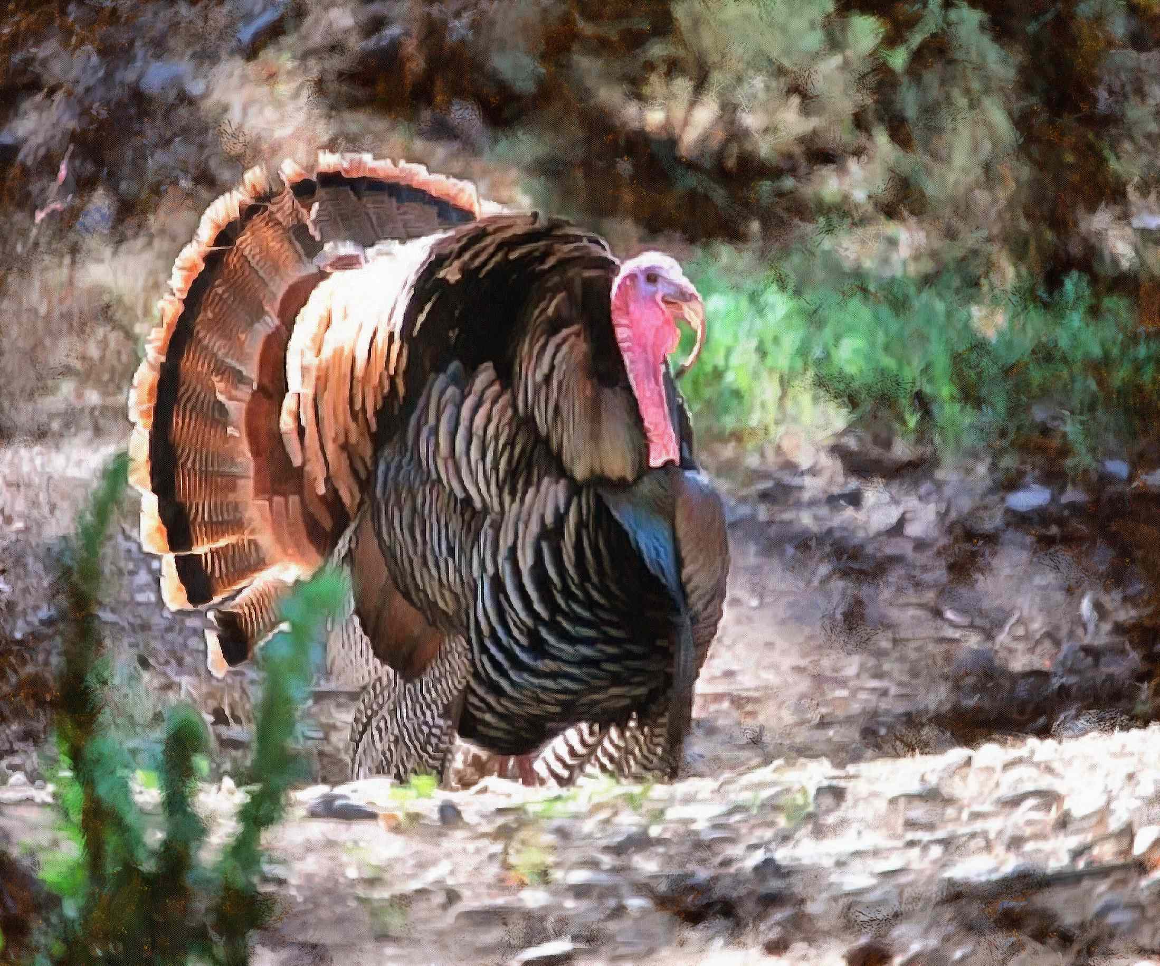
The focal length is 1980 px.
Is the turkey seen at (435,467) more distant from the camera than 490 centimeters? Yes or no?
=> No
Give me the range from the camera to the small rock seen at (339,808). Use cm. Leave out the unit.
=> 230.6
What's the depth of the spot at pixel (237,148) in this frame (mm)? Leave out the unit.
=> 2323
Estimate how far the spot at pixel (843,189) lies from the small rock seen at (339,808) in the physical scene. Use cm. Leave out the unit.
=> 92.9
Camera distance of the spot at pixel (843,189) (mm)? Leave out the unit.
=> 2312
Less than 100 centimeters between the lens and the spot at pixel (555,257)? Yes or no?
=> No
